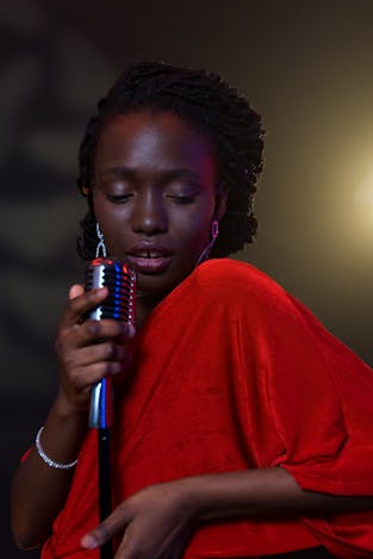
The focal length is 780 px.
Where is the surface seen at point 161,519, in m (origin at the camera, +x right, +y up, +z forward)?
(-0.02, -0.21, 0.66)

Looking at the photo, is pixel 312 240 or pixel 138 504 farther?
pixel 312 240

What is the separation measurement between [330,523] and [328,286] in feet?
9.78

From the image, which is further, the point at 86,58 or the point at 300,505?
the point at 86,58

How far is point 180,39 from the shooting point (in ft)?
11.5

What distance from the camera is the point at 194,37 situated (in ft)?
11.5

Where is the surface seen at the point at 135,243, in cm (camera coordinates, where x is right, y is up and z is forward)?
(-5, 4, 82)

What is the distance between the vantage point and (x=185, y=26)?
11.5 feet

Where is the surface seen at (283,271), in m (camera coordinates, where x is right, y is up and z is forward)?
(0.44, 0.04, 3.55)

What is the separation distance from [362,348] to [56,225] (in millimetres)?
1521

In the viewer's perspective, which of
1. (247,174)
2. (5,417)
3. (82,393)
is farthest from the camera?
(5,417)

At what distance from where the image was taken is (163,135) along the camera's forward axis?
2.75 feet

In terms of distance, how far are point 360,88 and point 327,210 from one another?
0.59 meters

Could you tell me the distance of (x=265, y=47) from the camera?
360 centimetres

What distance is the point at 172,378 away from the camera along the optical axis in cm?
74

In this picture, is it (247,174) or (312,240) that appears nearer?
(247,174)

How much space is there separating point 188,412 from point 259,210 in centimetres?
284

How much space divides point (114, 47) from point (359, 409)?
2.97 meters

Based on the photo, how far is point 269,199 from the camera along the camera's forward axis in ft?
11.7

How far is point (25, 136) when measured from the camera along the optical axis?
10.8 ft

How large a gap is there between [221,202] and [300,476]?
13.6 inches

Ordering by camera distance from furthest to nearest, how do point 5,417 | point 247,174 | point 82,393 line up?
point 5,417 → point 247,174 → point 82,393

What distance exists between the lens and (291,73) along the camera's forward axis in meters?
3.63
